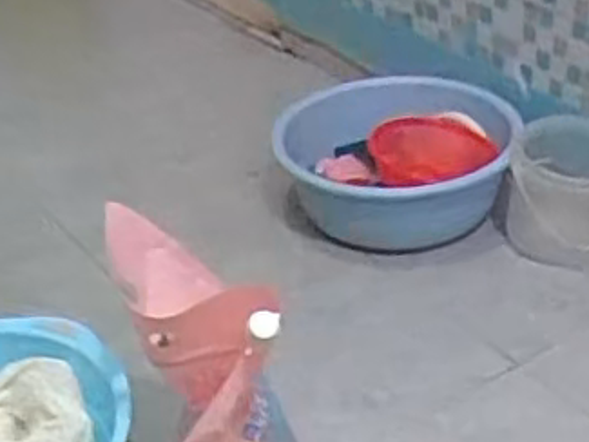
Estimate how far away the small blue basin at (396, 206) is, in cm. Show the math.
Endpoints: (273, 128), (521, 128)
Actual span ≈ 35.7 cm
Span in the image = 521 - 273 = 248 px
Focal length ≈ 1010 px
Depth = focal length × actual span / span in the image = 1010 × 35.7 / 248 = 145.4 cm
